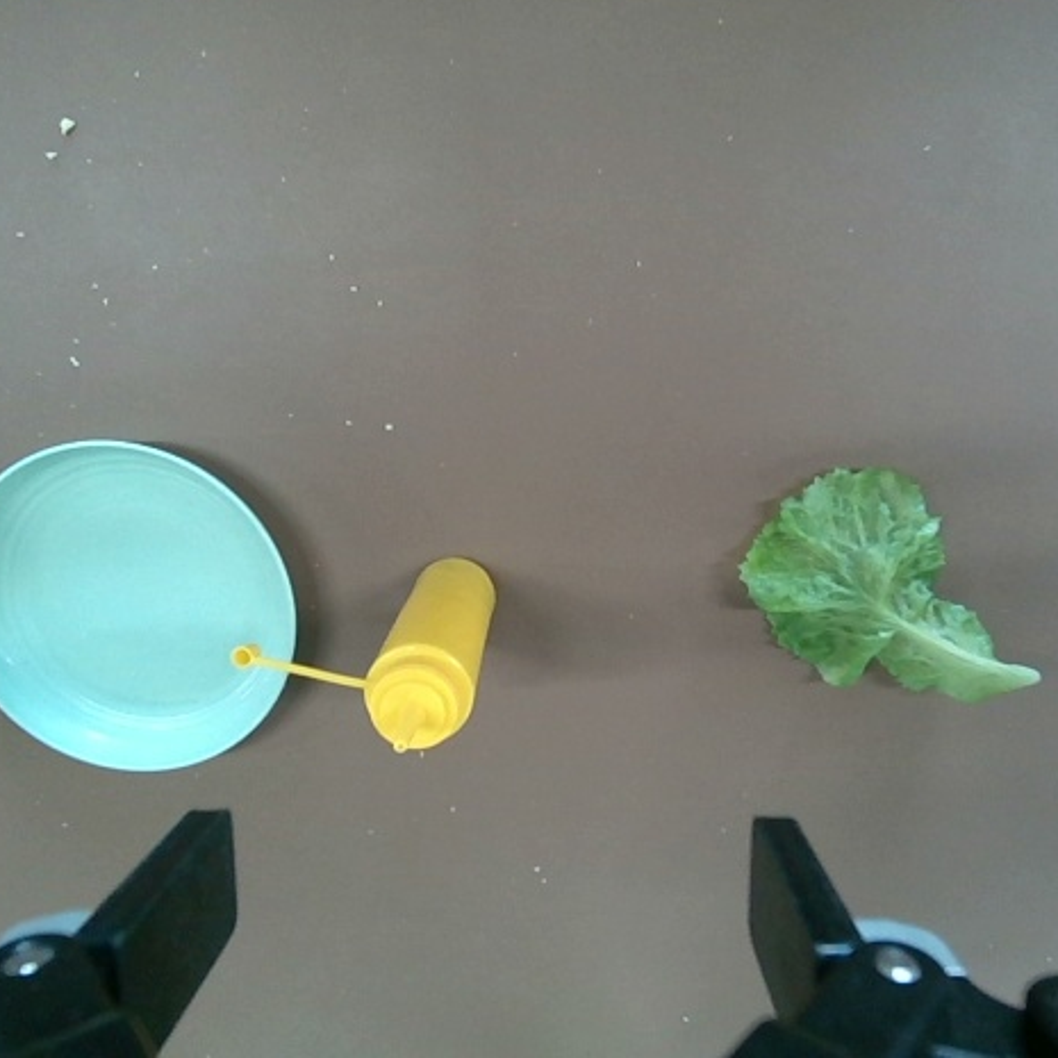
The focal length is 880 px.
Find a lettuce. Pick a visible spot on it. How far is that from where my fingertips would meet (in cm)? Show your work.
Where the fingertips would meet: at (500, 836), depth ≈ 16.4 cm
Lettuce: at (861, 583), depth ≈ 49.0 cm
Forward = object depth - fingertip depth = 49.0 - 16.4 = 32.6 cm
Right of the fingertips ≈ 17.9 cm
Down from the fingertips ≈ -2.2 cm
Distance = √(forward² + right² + down²) = √(32.6² + 17.9² + (-2.2)²) = 37.3 cm
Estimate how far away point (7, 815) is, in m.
0.559
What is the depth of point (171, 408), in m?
0.495
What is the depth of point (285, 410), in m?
0.494
